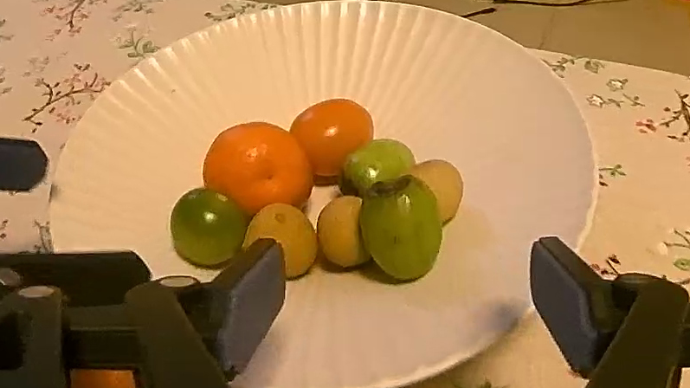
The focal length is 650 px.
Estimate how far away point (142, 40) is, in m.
0.375
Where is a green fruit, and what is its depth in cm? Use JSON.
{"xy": [400, 222], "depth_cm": 20.7}
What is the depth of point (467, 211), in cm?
24.2
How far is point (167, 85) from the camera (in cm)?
28.3
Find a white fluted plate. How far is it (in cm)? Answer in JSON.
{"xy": [443, 85], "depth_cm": 29.2}
